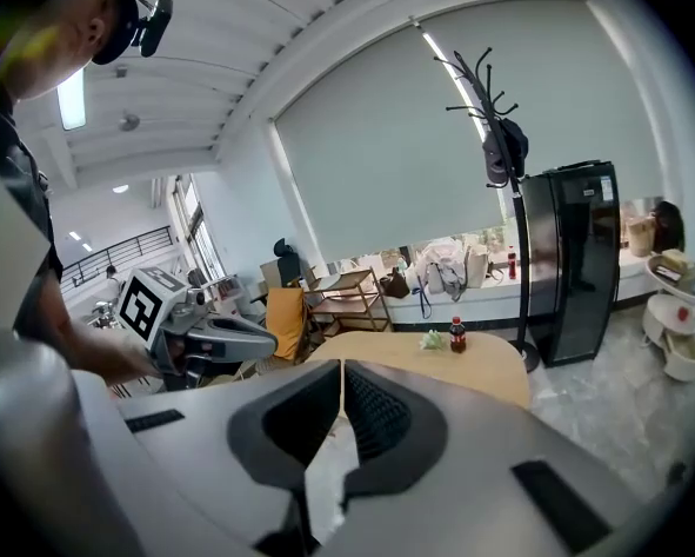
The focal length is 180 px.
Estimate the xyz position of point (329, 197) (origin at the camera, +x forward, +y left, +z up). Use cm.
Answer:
(168.4, 17.5, 81.2)

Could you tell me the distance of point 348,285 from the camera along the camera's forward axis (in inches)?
50.53

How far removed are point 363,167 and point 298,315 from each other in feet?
4.33

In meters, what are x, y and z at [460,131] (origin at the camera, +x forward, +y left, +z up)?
(0.920, -0.805, 1.039)

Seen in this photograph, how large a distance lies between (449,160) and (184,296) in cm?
156.2

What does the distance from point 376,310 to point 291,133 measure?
6.818ft

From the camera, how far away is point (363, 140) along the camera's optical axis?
1.29 meters

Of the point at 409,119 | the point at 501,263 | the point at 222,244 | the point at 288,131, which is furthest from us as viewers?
the point at 222,244

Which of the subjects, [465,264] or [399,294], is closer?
[465,264]

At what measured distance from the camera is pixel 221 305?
225.7cm

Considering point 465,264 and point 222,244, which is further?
point 222,244

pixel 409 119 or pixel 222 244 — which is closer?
pixel 409 119

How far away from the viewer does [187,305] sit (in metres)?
0.18

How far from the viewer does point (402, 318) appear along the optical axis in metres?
1.54

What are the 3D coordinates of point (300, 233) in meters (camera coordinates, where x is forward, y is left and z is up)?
(1.843, 0.504, 0.480)

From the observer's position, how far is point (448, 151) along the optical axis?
1.03 meters

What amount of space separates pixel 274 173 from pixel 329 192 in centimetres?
66.0

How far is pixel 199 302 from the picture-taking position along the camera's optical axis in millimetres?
195

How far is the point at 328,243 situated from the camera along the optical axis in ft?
6.28

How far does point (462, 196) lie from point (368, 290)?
1.13 metres

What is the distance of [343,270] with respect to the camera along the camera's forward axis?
2.31 metres

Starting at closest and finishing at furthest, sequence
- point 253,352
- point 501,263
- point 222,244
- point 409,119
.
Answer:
point 253,352
point 409,119
point 501,263
point 222,244

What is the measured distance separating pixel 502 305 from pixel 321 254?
179.6 centimetres
